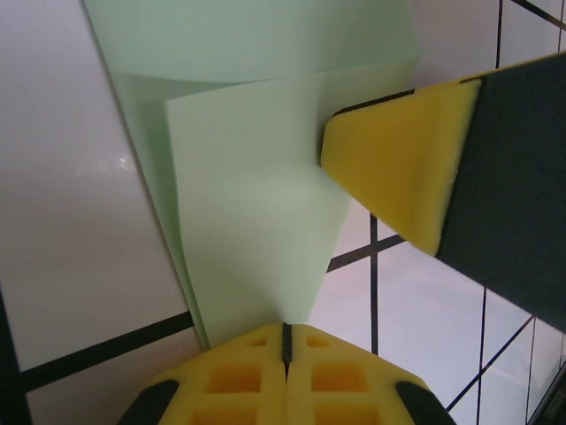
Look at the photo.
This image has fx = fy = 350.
Could you estimate how far the spot at 187,96 is from the camera? Reply in plain English. That's 7.2 centimeters.
depth from camera for the spot at 233,33
Reply in plain English. That's 7.7 centimeters.
Does the spot at 183,378 lie farther from the camera than the spot at 473,45? Return a boolean. false
